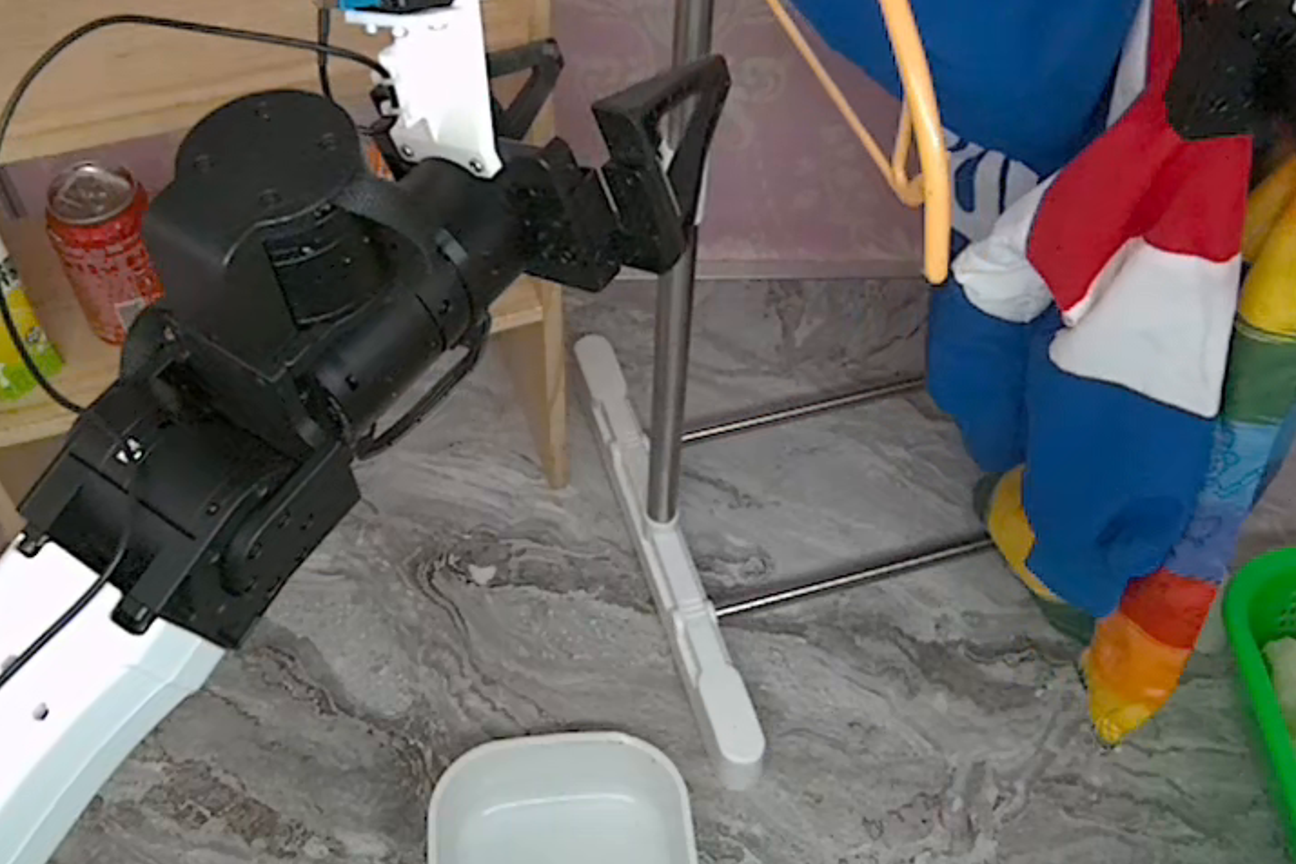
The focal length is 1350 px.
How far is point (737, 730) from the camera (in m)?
0.907
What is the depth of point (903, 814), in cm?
90.8
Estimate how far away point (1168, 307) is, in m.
0.621
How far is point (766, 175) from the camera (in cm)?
117.5
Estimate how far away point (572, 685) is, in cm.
97.1
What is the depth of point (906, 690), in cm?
96.8
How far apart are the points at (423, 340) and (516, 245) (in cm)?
5.3
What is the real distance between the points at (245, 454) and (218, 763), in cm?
57.3
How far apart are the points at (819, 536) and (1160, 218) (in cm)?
48.6
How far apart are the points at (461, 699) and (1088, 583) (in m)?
0.437
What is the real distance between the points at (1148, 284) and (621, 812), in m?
0.481
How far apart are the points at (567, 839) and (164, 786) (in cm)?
28.0
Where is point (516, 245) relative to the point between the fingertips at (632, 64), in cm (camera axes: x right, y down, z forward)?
-4.4, 8.3, -6.2
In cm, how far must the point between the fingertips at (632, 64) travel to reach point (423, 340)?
16.4
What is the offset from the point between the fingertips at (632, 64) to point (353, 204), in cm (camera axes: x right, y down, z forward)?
-8.6, 8.2, -16.3
